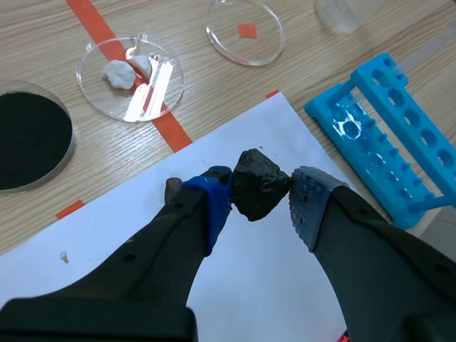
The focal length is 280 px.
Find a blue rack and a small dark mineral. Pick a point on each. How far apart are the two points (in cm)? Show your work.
Blue rack: at (401, 192), depth: about 29.1 cm
Small dark mineral: at (260, 184), depth: about 12.9 cm
Gap across the image: about 16.6 cm
Depth gap = 29.1 - 12.9 = 16.2 cm
Total distance = sqrt(gap across the image^2 + depth gap^2) = sqrt(16.6^2 + 16.2^2) = 23.2 cm
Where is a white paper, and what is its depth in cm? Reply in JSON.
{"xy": [261, 288], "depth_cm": 22.9}
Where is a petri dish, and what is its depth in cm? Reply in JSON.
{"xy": [226, 14], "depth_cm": 31.5}
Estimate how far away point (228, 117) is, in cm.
27.4
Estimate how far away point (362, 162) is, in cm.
28.6
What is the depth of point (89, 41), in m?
0.26
